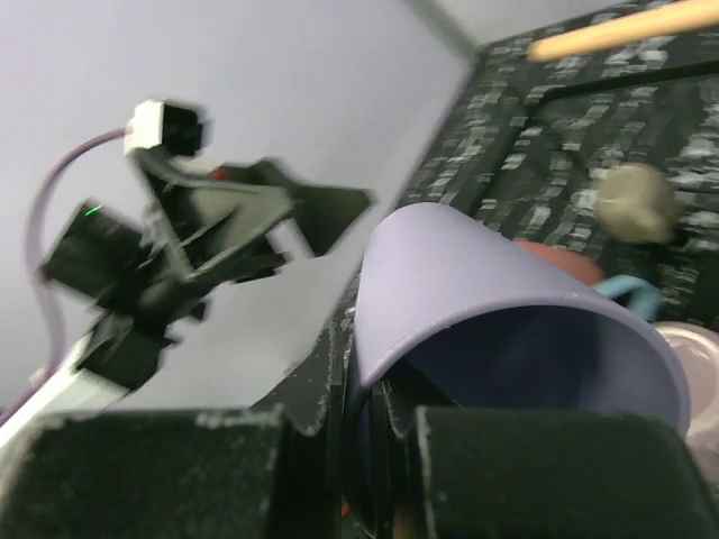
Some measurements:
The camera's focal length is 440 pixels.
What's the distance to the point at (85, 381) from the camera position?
around 37.8 centimeters
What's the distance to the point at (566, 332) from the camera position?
around 14.5 centimeters
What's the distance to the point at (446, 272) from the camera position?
around 10.9 centimeters
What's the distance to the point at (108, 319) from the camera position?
around 37.7 centimeters
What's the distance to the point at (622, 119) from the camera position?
around 52.8 centimeters
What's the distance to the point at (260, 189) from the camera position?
around 25.6 centimeters
